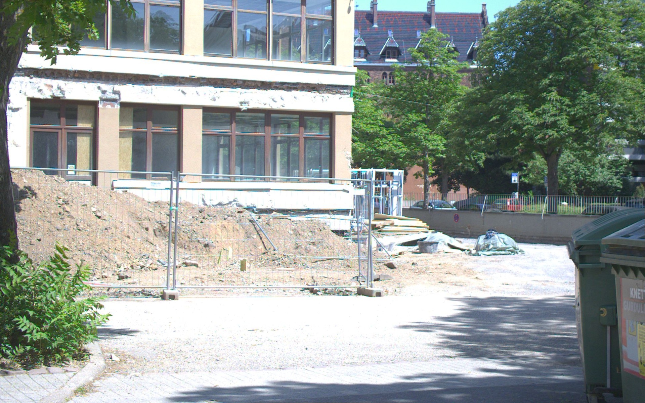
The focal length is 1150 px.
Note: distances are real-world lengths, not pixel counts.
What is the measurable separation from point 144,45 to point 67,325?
3505 centimetres

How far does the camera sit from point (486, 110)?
5117 cm

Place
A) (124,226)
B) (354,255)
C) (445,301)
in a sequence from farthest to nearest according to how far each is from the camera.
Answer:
(354,255) > (124,226) > (445,301)

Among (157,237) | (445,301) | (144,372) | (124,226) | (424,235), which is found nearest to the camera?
(144,372)

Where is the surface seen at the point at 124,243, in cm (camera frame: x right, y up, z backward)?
(-408, -96, -2389)

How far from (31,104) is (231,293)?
19.5 m

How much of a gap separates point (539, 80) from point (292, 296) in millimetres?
37624

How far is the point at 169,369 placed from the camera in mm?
9996

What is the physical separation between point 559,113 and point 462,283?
2745cm

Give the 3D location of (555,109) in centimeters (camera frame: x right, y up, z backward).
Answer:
(1013, 378, -4968)

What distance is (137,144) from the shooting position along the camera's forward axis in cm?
3823

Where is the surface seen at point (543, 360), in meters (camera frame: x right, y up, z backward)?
(2.20, -1.60, -11.37)

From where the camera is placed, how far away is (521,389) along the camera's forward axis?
9112 millimetres

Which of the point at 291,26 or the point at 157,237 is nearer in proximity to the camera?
the point at 157,237

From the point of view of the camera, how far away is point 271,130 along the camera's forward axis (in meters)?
40.3

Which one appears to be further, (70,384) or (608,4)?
(608,4)

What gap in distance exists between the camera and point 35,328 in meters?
9.84

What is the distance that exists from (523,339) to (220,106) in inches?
1081

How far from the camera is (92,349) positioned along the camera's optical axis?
10.4 meters

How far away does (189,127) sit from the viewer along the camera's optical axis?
38.9 m

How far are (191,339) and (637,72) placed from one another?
44445 mm

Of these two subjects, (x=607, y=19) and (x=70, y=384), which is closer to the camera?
(x=70, y=384)

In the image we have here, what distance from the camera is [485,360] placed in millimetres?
11207
